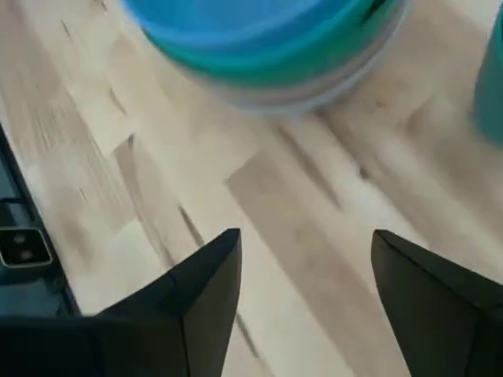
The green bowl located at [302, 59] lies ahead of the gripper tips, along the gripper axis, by 3.5 inches.
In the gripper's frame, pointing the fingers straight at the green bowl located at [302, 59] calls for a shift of 0.1 inches right and 2.2 inches up.
